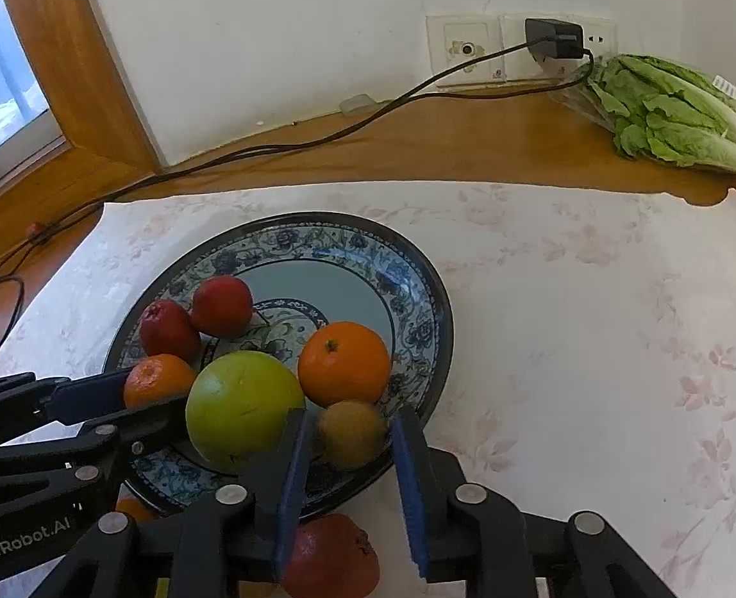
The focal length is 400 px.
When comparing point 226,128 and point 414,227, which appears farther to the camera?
point 226,128

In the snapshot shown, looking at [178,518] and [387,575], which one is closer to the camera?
[178,518]

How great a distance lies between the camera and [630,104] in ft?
0.900

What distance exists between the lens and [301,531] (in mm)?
107

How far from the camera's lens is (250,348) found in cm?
18.5

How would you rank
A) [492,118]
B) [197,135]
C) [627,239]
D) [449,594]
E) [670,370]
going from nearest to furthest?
[449,594] < [670,370] < [627,239] < [492,118] < [197,135]

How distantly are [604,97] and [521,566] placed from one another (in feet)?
1.239

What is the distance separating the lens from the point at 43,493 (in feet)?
0.208

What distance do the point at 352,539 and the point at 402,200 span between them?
0.212 meters

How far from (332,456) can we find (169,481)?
2.92 inches

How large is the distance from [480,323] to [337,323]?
70 millimetres

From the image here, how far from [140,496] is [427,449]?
4.58 inches

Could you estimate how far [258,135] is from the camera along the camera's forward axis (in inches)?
16.22

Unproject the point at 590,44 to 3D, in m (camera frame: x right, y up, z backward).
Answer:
(0.286, 0.328, -0.367)

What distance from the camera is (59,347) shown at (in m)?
0.219

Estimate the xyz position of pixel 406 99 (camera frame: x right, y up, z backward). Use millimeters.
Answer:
(38, 189, -338)

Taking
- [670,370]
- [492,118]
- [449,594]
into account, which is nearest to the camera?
[449,594]

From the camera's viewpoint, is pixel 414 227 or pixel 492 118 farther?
pixel 492 118

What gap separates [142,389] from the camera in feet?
0.462

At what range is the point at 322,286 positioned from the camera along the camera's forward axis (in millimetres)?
206

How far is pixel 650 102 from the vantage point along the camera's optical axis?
255mm

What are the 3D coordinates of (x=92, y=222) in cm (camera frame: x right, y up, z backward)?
(-31.0, 9.1, -36.3)

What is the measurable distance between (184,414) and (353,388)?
66 millimetres
